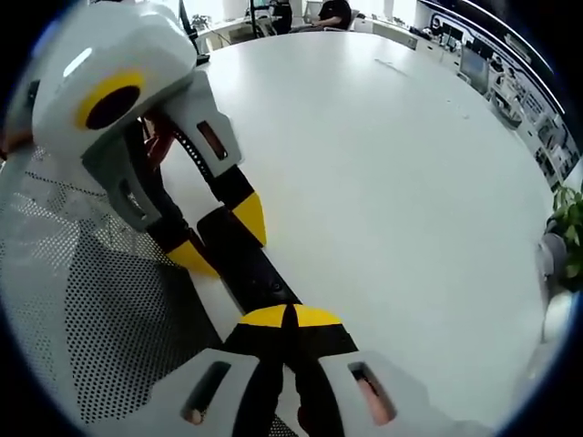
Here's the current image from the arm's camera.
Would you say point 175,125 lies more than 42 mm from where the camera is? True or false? True
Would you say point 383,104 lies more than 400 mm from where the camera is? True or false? False
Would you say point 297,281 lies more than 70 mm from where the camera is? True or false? True
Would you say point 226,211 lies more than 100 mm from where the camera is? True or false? True
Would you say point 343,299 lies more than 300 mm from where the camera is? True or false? False
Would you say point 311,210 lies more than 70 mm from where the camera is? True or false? True
